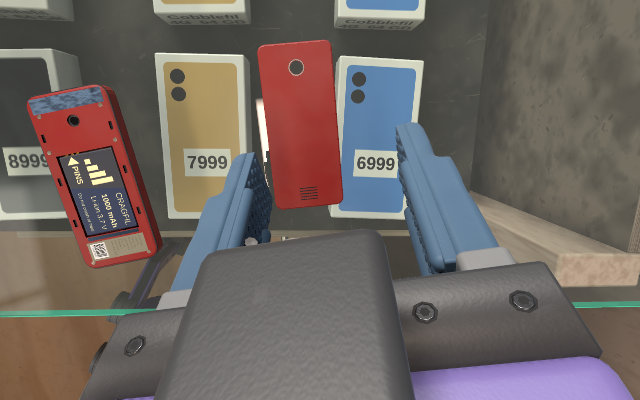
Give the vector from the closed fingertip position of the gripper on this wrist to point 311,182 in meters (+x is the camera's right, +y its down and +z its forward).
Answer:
(-0.010, 0.004, 0.084)

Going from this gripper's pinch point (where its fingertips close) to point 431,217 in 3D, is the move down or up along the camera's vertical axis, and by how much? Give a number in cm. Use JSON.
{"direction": "down", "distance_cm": 2.1}

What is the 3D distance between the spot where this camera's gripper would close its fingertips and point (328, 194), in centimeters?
8.7

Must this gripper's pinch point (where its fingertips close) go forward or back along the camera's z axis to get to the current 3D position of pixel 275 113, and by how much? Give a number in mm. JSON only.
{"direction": "forward", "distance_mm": 72}

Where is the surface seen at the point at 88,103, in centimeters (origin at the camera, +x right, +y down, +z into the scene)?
(-14.2, -5.9, 21.3)

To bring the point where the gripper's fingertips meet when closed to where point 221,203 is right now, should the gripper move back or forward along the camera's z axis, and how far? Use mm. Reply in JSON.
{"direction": "back", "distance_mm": 32}

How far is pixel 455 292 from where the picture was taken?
0.223 ft

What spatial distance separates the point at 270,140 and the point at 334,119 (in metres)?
0.045

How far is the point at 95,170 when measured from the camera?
22.2cm

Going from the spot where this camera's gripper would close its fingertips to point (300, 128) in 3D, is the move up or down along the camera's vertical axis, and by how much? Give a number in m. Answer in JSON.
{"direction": "up", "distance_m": 0.032}

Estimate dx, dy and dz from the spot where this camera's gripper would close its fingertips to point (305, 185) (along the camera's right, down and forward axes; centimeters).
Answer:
(-1.4, 0.6, 8.4)

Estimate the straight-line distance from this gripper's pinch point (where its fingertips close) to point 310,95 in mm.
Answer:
89

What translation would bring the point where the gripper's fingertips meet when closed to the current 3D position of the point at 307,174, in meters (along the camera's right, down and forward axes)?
(-0.013, -0.002, 0.082)

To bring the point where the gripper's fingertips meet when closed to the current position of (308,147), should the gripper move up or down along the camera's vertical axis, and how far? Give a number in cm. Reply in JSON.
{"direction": "up", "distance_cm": 2.0}

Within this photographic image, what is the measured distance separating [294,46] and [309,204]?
10.4cm

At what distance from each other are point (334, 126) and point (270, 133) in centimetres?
4.3

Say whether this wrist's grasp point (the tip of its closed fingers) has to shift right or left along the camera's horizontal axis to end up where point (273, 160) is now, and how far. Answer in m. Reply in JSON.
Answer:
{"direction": "left", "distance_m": 0.036}

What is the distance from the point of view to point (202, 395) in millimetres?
40

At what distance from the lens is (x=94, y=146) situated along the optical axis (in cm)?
21.8

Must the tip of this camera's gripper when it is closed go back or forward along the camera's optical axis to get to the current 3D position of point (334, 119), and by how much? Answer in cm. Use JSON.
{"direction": "forward", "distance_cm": 7.5}
